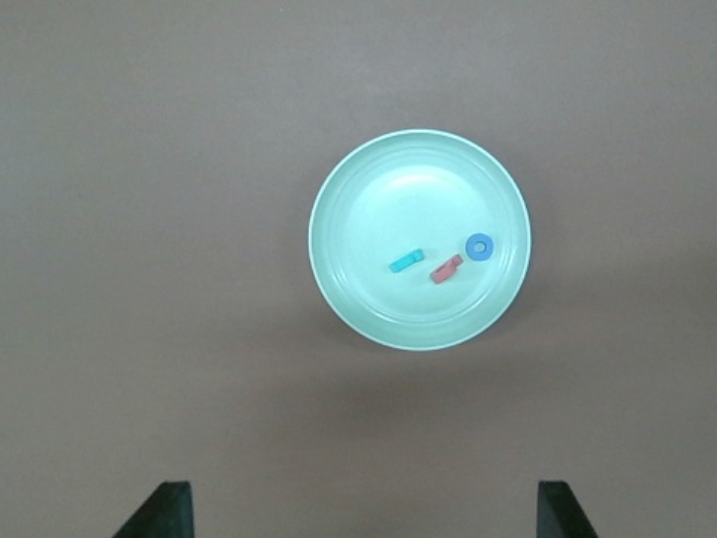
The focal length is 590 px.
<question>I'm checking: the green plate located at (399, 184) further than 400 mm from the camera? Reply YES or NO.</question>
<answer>YES.</answer>
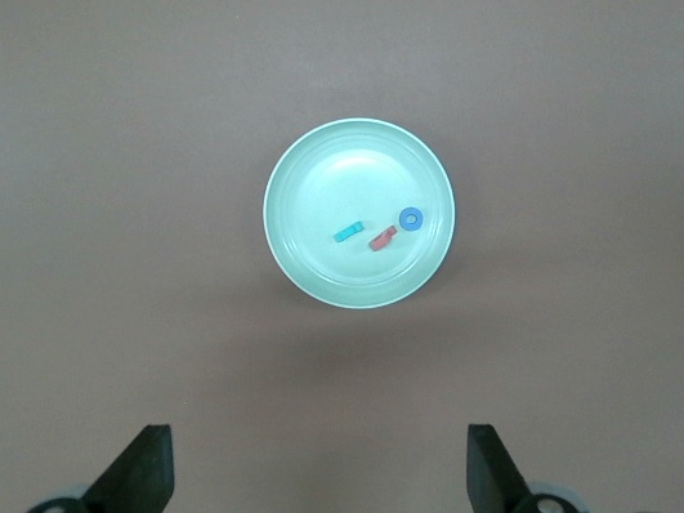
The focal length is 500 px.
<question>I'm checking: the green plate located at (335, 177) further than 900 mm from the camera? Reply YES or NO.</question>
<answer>NO.</answer>
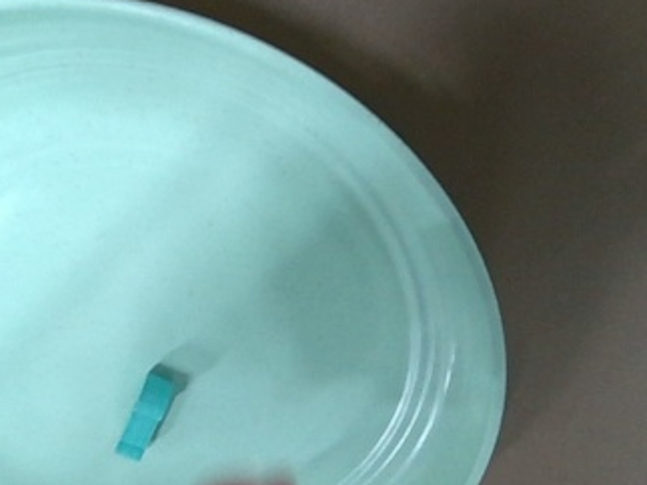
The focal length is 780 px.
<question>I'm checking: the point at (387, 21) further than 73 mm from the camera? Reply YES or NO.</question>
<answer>YES.</answer>
